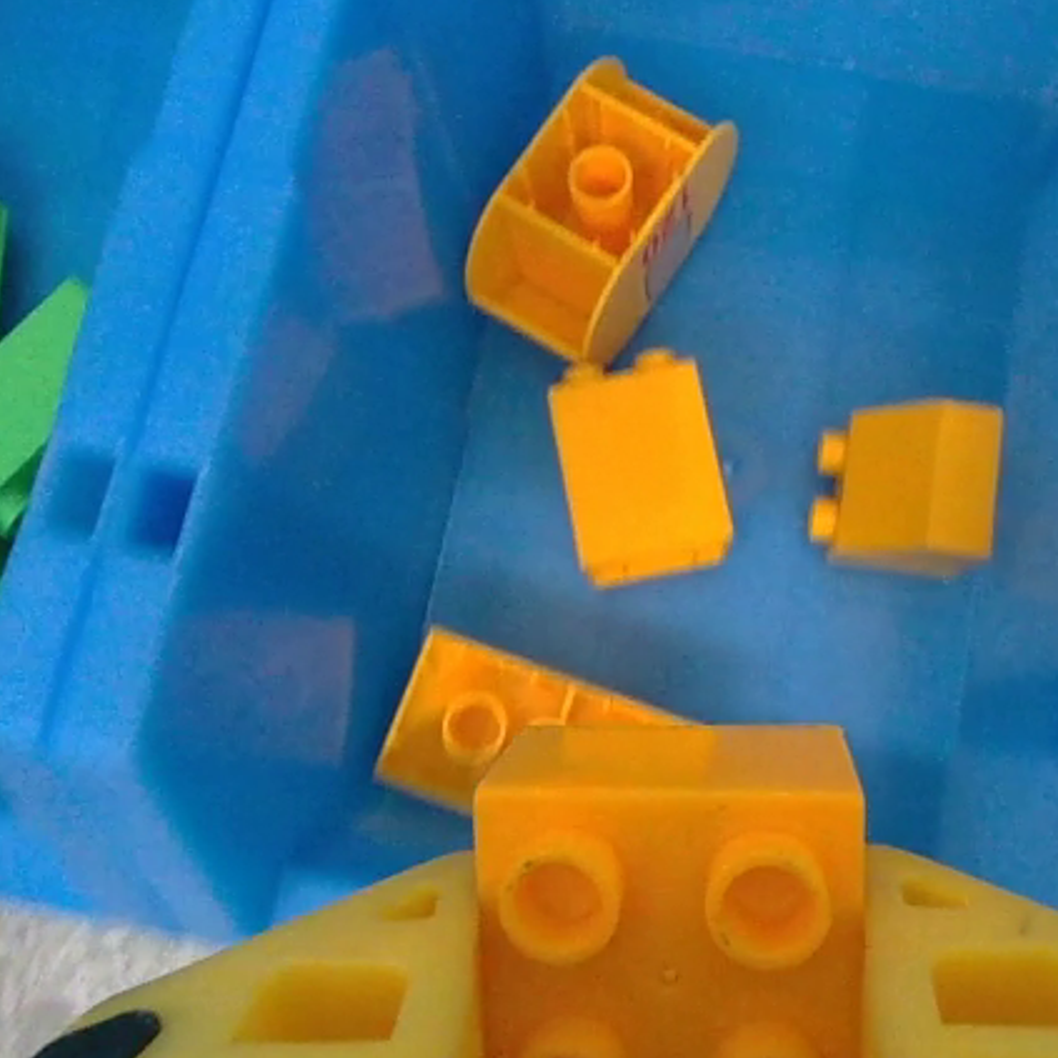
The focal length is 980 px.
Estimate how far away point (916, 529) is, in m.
0.200
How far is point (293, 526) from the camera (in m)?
0.148
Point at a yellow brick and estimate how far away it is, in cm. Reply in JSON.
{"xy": [644, 486], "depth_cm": 19.9}
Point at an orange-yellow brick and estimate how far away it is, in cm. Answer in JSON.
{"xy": [671, 874], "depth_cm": 7.5}
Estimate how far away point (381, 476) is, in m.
0.183
